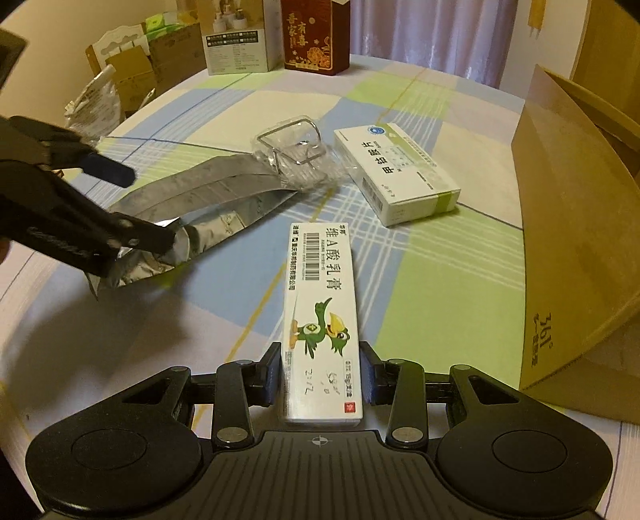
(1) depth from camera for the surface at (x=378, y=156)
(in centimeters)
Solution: About 24.3 cm from the camera.
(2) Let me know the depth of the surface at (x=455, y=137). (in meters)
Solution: About 0.312 m from the camera.
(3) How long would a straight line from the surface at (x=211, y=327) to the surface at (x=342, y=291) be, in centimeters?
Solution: About 8.9 cm, straight-line.
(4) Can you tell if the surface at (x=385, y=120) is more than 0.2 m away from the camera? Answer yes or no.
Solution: yes
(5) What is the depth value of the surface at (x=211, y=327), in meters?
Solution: I'd estimate 0.179 m.
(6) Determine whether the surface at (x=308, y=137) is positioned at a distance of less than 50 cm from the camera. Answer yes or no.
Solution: yes
